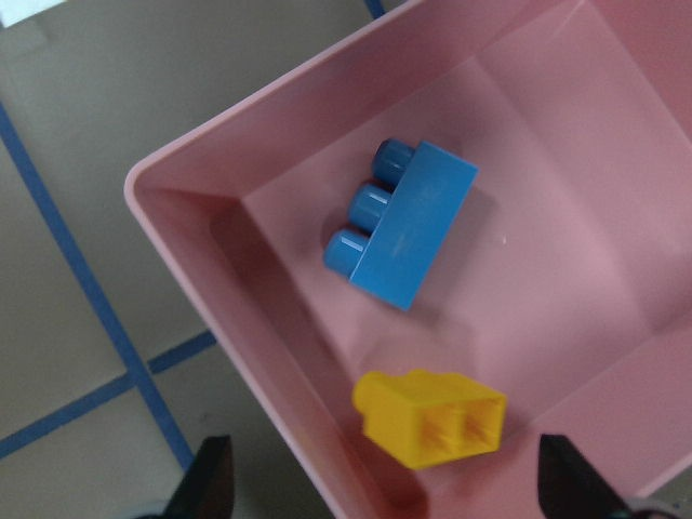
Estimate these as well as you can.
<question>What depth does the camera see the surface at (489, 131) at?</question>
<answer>That's 33.0 centimetres.</answer>
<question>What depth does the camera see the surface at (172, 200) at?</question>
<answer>That's 25.3 centimetres.</answer>
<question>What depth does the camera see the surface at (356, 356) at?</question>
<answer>That's 32.0 centimetres.</answer>
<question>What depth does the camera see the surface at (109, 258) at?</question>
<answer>That's 32.3 centimetres.</answer>
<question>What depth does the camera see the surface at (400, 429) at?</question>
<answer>That's 25.1 centimetres.</answer>
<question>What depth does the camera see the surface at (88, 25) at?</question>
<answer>That's 32.7 centimetres.</answer>
